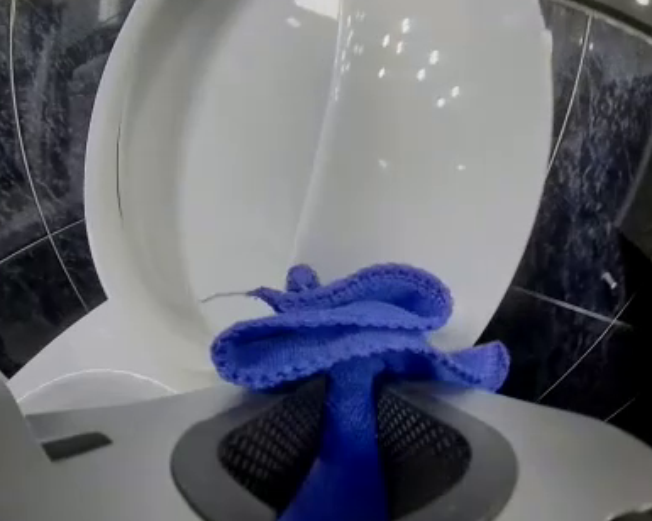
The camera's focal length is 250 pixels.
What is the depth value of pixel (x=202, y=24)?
144mm.
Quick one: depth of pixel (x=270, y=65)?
Approximately 149mm.
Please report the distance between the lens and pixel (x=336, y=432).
It's about 101mm away.
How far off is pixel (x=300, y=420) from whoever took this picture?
Maybe 89mm.
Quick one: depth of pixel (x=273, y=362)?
86mm from the camera.
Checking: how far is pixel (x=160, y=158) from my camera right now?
That's 200mm.
